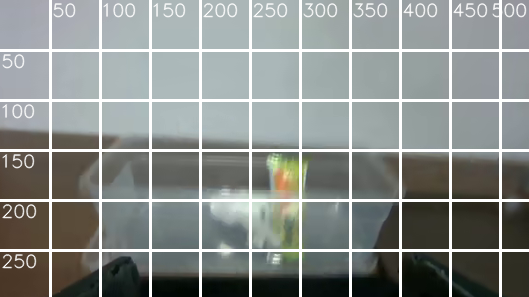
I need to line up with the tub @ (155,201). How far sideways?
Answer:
left 10.4cm
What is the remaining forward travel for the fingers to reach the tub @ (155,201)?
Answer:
roughly 16.4cm
